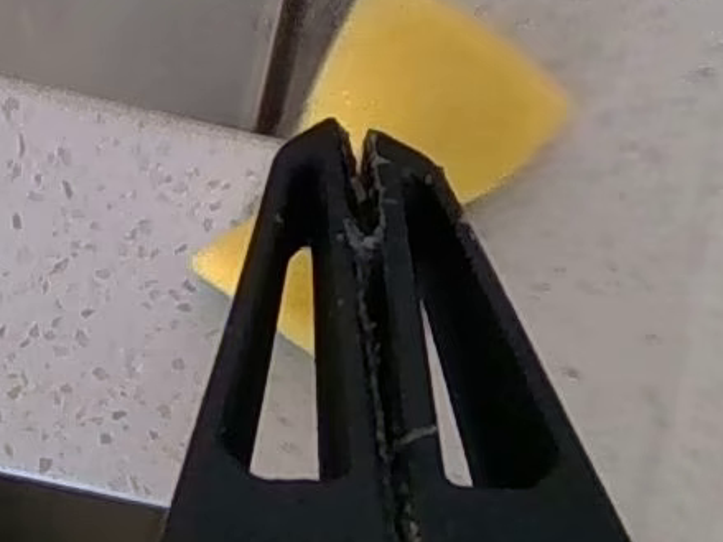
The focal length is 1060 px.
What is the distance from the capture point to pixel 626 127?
11.48 inches

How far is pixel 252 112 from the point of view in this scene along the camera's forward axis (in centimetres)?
50.4

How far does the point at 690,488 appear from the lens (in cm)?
28.8

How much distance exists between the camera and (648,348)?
0.290 metres

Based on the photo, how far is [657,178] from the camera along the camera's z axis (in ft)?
0.961

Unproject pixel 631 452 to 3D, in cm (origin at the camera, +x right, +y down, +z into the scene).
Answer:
(6.9, 4.6, 28.8)

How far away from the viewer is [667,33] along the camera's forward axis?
29.6 centimetres

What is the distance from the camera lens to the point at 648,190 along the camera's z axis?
29.2cm

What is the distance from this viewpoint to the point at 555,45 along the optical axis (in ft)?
0.950

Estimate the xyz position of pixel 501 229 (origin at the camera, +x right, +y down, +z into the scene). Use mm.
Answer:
(35, -12, 282)

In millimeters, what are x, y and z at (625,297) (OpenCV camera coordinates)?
(69, 6, 290)

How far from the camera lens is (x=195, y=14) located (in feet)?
1.652
